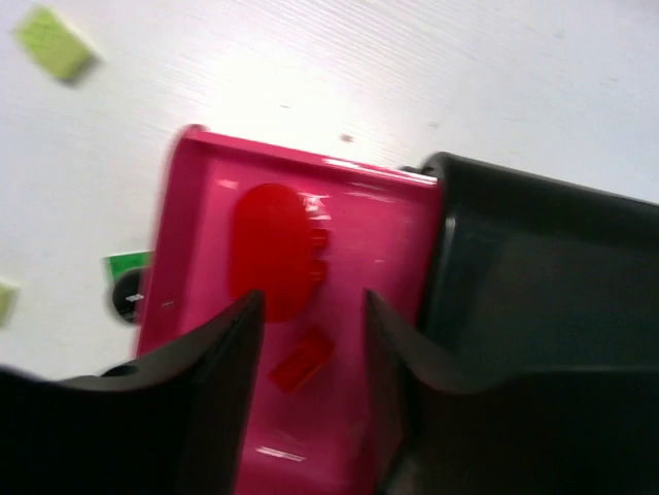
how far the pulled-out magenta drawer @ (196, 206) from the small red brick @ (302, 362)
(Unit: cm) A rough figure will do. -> About 10 centimetres.
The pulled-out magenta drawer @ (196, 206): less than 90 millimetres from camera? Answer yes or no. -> No.
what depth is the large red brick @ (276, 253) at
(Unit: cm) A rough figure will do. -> About 19 centimetres.
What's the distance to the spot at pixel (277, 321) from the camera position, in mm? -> About 187 millimetres.
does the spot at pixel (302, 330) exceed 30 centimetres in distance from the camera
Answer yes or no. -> No.
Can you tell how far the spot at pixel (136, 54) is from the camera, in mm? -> About 308 millimetres.
